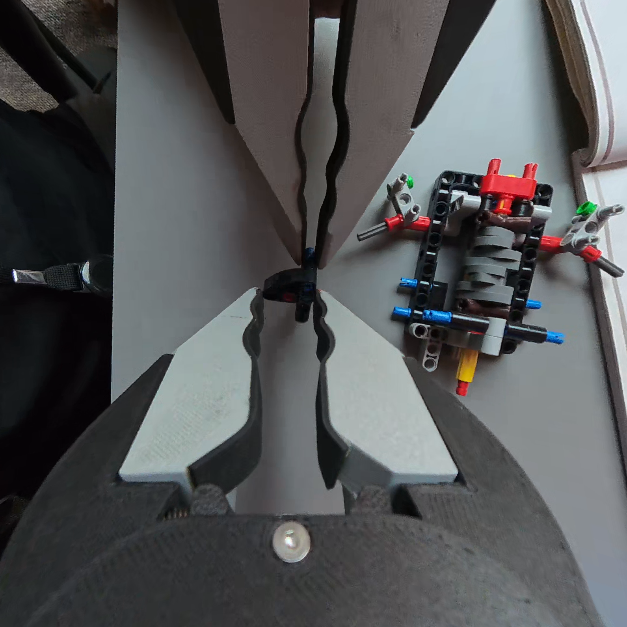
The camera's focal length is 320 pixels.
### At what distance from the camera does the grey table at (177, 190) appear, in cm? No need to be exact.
18

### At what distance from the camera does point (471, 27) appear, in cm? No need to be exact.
9

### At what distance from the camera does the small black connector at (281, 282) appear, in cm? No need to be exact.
13

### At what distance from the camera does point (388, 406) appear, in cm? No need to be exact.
8

